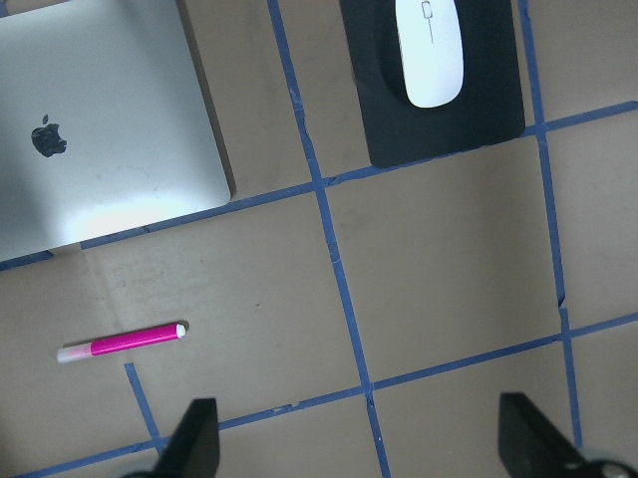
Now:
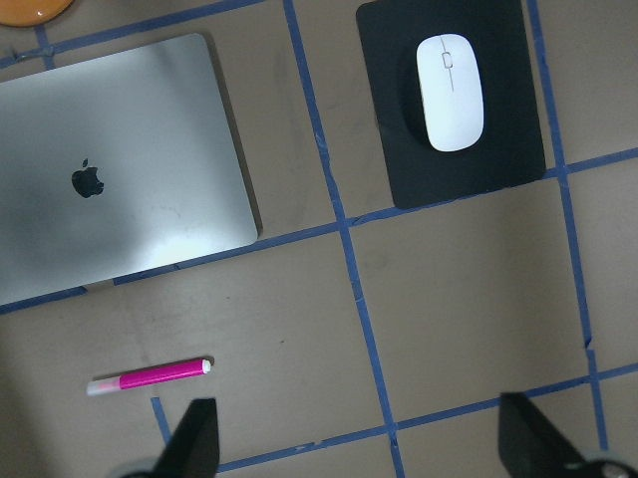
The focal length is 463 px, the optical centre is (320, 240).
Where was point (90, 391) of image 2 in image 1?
[60, 359]
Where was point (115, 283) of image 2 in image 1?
[82, 247]
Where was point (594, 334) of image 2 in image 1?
[568, 292]
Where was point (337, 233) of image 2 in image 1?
[313, 193]
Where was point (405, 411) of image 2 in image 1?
[381, 372]
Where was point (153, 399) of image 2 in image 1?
[126, 365]
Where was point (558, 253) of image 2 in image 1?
[535, 213]
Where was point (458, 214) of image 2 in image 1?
[436, 173]
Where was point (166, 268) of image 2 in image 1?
[136, 231]
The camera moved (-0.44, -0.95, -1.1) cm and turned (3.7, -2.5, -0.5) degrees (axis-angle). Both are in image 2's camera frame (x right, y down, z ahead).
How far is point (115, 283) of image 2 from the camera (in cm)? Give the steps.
Match in image 1: (82, 247)
Lens distortion: small
With the camera's turn undone = (82, 247) rotated by (-3.7, 2.5, 0.5) degrees = (106, 275)
Disparity in x = 106 − 115 = -9 px, too small to triangulate
Depth by eye ≈ 48.0 cm
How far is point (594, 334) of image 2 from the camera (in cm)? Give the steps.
Match in image 1: (568, 292)
Lens distortion: small
With the camera's turn undone = (568, 292) rotated by (-3.7, 2.5, 0.5) degrees = (597, 327)
Disparity in y = 327 − 334 = -7 px, too small to triangulate
Depth by eye ≈ 51.0 cm
